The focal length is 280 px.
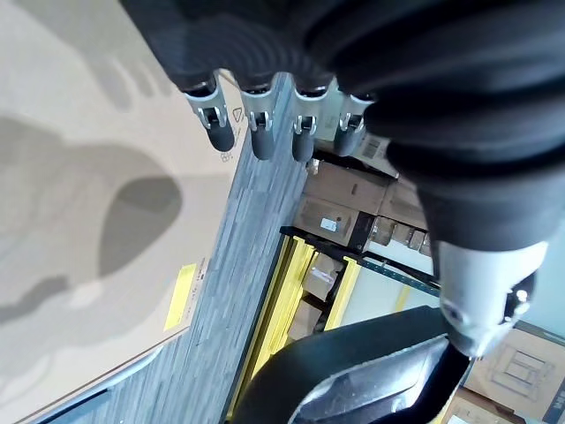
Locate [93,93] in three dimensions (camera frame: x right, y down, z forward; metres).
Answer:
(-0.161, -0.111, 0.226)

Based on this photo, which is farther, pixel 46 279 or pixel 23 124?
pixel 46 279

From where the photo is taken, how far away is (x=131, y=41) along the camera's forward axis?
24.2 centimetres

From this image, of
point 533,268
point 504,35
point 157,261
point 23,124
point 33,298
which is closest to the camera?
point 504,35

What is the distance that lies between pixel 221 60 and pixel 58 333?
12.35 inches

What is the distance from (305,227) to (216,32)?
181.4 cm

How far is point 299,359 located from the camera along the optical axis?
17.5cm

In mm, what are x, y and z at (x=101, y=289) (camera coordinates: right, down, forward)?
(-198, 65, 290)

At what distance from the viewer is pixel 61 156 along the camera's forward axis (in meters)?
0.213

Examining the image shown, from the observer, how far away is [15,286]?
0.214 meters

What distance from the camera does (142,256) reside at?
0.326m

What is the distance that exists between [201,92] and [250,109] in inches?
1.42

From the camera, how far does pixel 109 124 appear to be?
242mm

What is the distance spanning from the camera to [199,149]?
350 millimetres

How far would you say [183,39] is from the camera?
6.9 centimetres

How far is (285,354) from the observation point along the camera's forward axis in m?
0.181

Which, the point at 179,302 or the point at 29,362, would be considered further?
the point at 179,302

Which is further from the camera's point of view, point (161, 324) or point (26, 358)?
point (161, 324)

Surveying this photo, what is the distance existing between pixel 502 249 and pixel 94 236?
0.996ft

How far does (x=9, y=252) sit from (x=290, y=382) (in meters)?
0.224

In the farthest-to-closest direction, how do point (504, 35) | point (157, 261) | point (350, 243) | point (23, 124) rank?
point (350, 243) → point (157, 261) → point (23, 124) → point (504, 35)

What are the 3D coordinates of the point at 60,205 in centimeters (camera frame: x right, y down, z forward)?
(-18.5, -1.8, 22.2)

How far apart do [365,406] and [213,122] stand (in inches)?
11.27
